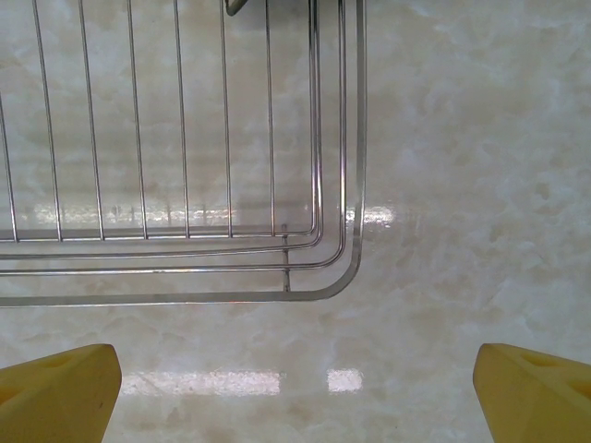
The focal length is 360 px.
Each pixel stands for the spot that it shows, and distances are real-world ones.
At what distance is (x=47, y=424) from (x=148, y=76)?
0.823 feet

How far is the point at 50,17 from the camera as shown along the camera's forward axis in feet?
0.840

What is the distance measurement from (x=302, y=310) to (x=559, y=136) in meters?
0.239

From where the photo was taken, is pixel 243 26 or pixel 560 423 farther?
pixel 243 26

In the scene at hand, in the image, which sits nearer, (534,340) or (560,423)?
(560,423)

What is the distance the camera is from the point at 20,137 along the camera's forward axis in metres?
0.266

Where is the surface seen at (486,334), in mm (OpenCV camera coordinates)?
(155, 89, 293)

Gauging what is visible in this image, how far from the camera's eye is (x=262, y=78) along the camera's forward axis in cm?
26.5

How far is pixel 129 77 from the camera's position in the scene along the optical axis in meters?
0.262

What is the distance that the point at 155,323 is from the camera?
0.936ft

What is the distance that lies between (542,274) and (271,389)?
0.778 ft

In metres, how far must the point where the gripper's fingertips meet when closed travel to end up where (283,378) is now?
0.219

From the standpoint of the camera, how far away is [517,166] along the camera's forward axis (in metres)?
0.277

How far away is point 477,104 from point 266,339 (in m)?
0.242

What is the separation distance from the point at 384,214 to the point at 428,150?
5.8cm

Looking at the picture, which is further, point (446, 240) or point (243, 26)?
point (446, 240)

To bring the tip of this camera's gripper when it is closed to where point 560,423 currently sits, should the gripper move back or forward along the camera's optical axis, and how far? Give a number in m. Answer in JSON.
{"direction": "back", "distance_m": 0.027}

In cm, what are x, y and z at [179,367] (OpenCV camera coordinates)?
(-9.3, 11.4, 29.0)

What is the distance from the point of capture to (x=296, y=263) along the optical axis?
28.2 cm

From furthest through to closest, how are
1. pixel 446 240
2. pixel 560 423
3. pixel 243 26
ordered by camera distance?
pixel 446 240 > pixel 243 26 > pixel 560 423

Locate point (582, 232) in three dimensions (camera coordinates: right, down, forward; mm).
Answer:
(227, 5, 284)

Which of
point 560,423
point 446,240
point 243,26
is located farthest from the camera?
point 446,240

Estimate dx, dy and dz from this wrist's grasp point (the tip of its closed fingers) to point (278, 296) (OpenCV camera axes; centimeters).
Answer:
(-0.9, -0.1, 8.4)

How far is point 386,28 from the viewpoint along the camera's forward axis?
262 mm

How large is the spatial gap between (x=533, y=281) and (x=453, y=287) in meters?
0.065

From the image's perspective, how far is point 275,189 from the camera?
0.901ft

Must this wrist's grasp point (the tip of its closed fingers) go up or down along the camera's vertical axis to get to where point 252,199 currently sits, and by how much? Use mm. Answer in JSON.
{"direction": "up", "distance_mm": 55}
